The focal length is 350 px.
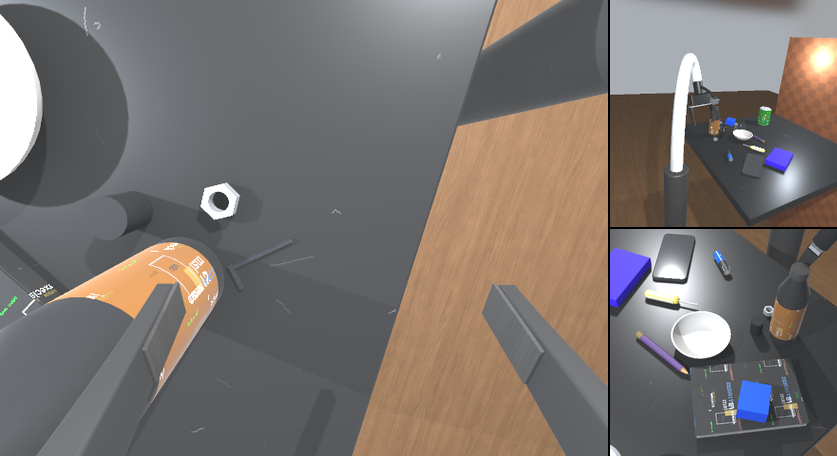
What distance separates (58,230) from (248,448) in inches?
7.78

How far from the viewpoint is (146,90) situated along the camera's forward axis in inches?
7.97

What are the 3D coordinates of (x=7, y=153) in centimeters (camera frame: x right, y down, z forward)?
(-17.5, -4.4, 20.4)

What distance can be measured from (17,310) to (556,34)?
440 millimetres

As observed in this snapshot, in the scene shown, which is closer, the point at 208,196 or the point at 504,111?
the point at 208,196

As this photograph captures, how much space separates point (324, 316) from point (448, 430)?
1404 millimetres

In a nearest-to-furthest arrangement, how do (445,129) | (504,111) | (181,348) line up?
(181,348) < (445,129) < (504,111)

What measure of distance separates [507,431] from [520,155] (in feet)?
3.37

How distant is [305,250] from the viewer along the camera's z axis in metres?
0.22

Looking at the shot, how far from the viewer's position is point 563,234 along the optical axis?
1161 mm

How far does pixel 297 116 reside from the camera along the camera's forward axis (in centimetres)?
20.4

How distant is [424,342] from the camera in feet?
4.09

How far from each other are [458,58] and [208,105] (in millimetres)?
145

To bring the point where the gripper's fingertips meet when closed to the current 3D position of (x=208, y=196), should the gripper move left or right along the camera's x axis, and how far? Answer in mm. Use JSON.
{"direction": "left", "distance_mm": 67}

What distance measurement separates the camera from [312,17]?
0.19m

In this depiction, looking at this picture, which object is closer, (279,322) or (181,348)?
(181,348)

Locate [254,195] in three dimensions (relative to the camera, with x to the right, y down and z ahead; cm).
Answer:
(-3.1, -2.0, 21.3)

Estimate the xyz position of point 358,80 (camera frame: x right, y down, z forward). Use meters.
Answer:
(0.031, -0.085, 0.199)

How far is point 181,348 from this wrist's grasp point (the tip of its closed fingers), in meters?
0.08

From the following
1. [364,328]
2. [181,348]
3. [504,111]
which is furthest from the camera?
[504,111]

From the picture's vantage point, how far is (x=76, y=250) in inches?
8.75

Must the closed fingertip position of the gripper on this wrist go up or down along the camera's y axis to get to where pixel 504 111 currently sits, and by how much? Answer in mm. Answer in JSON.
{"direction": "up", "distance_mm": 164}

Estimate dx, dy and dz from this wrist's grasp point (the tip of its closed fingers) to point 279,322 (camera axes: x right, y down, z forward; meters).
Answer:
(-0.027, 0.038, 0.106)

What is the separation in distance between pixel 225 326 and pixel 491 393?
1402mm

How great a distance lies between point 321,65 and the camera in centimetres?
19.8

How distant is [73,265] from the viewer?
0.22 m

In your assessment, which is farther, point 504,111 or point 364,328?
point 504,111
